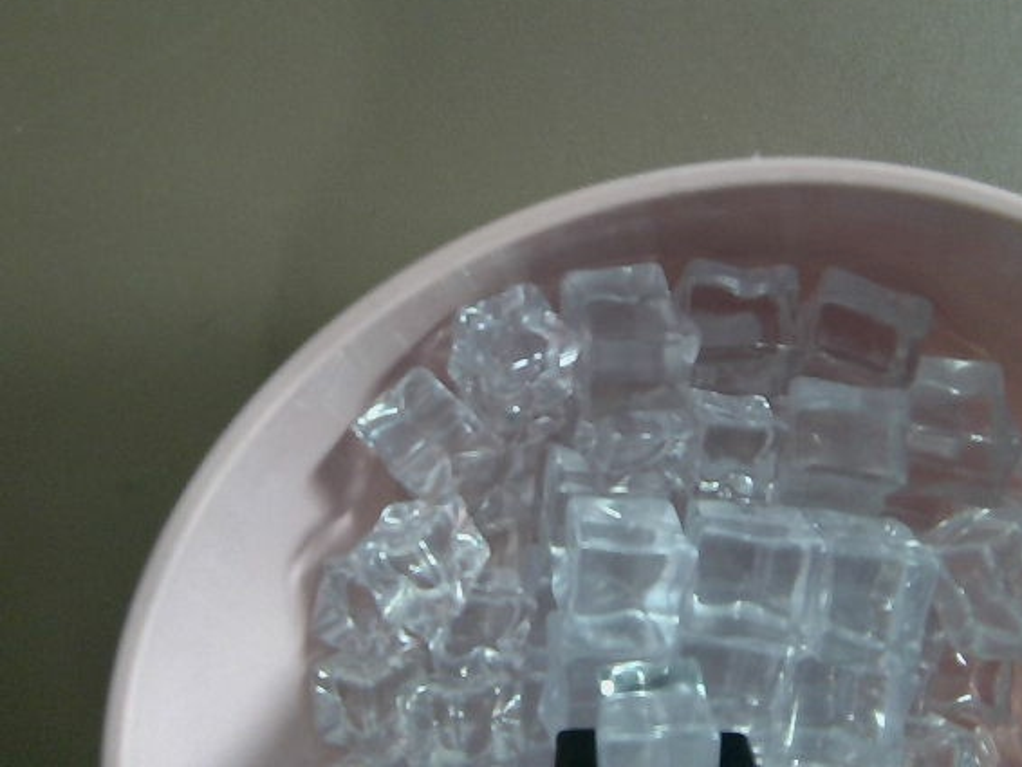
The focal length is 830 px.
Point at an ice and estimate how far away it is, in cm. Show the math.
Position in the image: (656, 720)
Edges: (598, 712), (710, 712)
Apparent size = 710 - 598 = 112 px
Real size ≈ 2.0 cm
Depth = focal length · real size / apparent size = 830 · 2.0 / 112 = 14.8 cm
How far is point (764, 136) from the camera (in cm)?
20.9
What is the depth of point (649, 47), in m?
0.205
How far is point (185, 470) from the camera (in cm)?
21.7
